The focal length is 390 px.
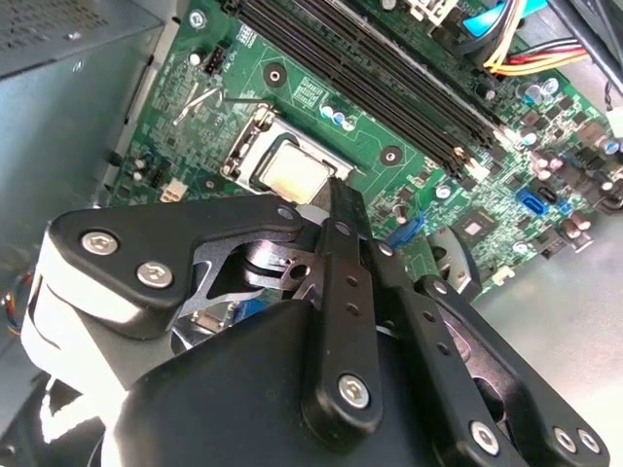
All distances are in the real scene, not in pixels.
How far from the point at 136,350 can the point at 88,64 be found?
0.381 feet

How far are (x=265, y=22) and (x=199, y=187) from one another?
3.98 inches

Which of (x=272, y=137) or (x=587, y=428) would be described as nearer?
(x=587, y=428)

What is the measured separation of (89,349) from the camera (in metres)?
0.069

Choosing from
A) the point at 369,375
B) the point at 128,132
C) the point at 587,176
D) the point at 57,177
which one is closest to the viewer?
the point at 369,375

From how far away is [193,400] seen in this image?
0.059m

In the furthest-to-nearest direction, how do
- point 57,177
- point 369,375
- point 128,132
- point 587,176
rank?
point 128,132 > point 587,176 > point 57,177 > point 369,375

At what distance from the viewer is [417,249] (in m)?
0.215

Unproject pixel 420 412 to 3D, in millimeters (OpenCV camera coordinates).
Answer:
(22, 36, 77)

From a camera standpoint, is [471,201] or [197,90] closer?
[197,90]

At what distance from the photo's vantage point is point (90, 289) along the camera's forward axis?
69mm

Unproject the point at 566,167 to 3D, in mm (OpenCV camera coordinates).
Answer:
(133, -33, 199)

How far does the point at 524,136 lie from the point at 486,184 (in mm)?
34

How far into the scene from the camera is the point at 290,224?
11.7cm

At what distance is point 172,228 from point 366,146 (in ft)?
0.481

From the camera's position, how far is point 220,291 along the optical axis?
10.7 cm

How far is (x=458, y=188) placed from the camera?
224mm

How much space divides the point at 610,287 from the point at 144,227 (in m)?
0.233

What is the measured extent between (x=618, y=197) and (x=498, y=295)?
10.6cm

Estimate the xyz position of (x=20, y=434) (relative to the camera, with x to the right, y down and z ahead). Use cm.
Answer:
(-11.1, 7.8, 14.6)

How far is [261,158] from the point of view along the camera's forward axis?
212mm

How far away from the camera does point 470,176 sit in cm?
20.1
